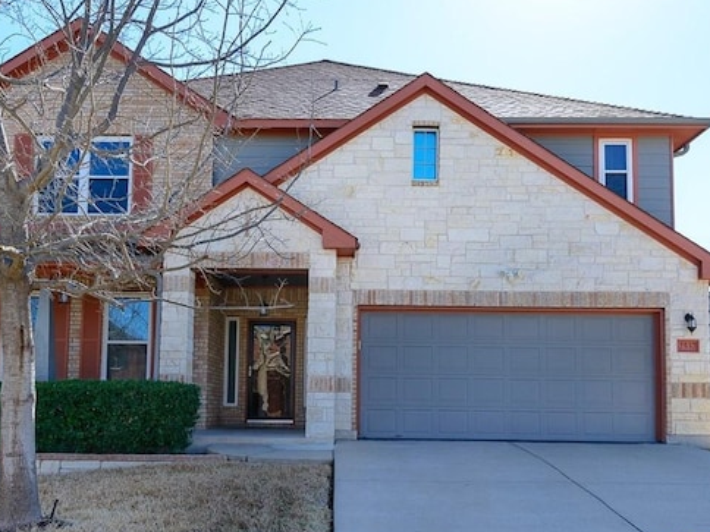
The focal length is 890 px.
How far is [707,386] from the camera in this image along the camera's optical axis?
14.5 metres

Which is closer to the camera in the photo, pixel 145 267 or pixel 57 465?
pixel 145 267

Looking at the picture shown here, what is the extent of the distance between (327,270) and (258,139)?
12.6 ft

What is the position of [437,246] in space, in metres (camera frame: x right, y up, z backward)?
(1.35, 0.31, -14.65)

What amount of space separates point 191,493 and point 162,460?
2.15 meters

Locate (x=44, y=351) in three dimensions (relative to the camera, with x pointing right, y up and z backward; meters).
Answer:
(-4.87, -1.34, -13.80)

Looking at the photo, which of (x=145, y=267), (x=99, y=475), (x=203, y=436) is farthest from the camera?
(x=203, y=436)

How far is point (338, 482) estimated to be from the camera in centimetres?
1042

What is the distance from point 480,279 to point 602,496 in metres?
5.17

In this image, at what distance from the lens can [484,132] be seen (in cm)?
1486

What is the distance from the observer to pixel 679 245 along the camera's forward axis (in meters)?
14.6

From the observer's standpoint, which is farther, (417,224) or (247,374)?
(247,374)

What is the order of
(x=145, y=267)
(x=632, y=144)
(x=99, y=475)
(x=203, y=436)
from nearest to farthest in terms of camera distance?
(x=145, y=267)
(x=99, y=475)
(x=203, y=436)
(x=632, y=144)

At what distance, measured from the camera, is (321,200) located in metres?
14.7

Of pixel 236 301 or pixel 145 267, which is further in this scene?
pixel 236 301

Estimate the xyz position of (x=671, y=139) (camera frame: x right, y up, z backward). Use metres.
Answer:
(5.78, 2.31, -16.69)

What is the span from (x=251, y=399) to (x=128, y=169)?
16.6 ft

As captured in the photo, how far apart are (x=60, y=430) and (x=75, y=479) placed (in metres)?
1.44

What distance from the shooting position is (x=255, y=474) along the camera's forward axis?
35.1ft

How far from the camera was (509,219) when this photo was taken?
14748mm

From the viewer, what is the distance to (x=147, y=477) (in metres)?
10.6

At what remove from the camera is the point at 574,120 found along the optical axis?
1622 centimetres

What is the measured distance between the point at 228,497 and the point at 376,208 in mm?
6502
